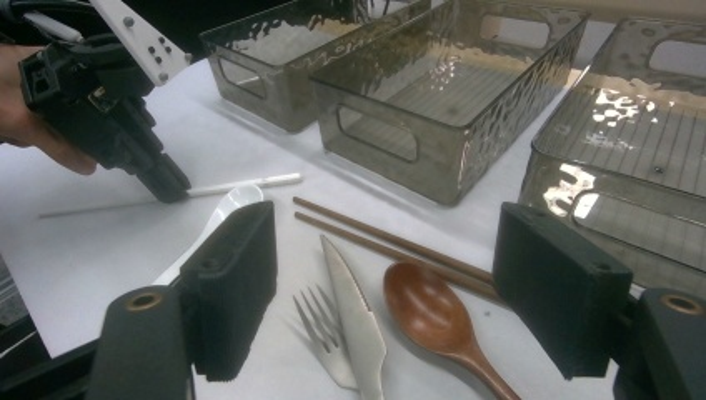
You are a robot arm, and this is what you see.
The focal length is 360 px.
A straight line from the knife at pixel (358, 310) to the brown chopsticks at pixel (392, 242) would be 7 centimeters long.
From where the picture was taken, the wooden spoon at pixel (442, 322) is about 21 centimeters away.
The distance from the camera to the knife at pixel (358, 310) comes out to 22 centimeters.
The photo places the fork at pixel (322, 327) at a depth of 23 centimeters.
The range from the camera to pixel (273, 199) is 32 centimeters.
